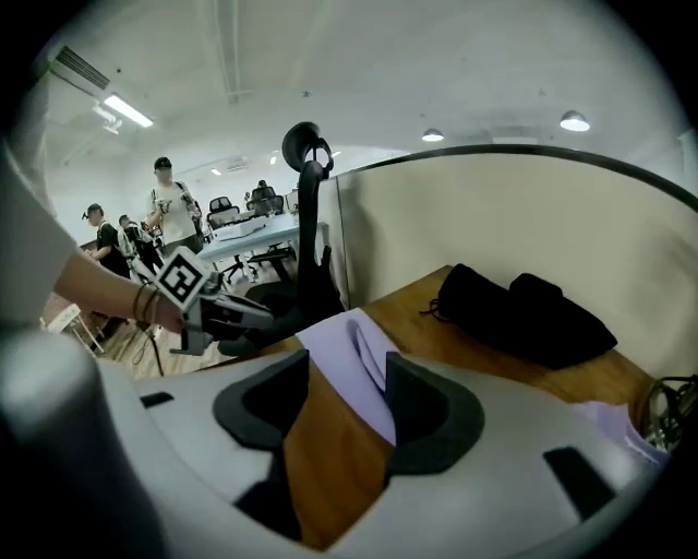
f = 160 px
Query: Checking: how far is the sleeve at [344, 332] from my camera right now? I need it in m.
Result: About 0.227 m.
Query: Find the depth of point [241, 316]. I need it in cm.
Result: About 22.3 cm.
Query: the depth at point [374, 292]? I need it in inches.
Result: About 28.8 in.
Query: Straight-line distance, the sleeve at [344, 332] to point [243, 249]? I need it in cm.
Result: About 93.1 cm.
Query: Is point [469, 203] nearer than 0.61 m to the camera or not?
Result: Yes.
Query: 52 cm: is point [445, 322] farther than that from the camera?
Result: No.
